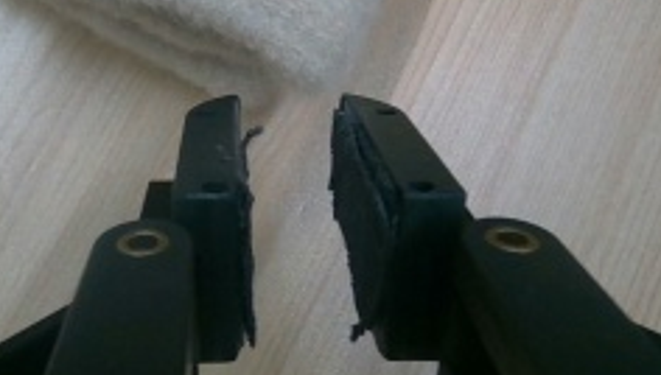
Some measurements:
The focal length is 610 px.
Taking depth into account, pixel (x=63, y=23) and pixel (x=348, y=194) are 0.08 meters apart.
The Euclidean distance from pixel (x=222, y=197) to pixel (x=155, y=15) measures 0.06 meters.
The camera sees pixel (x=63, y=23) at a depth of 0.13 meters.
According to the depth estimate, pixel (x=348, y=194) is 0.10 meters from the camera.
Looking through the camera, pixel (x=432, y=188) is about 0.08 meters away.
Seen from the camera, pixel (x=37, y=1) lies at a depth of 0.13 meters.
